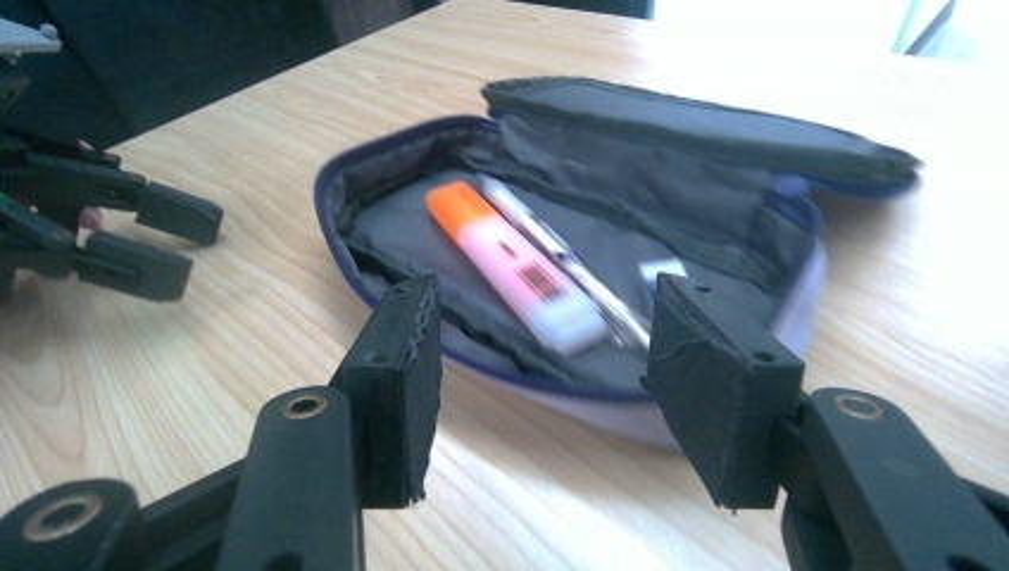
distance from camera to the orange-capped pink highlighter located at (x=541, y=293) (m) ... 0.199
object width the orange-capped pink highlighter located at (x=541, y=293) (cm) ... 2.5
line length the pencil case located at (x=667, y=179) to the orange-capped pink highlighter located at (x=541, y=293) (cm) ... 9.2
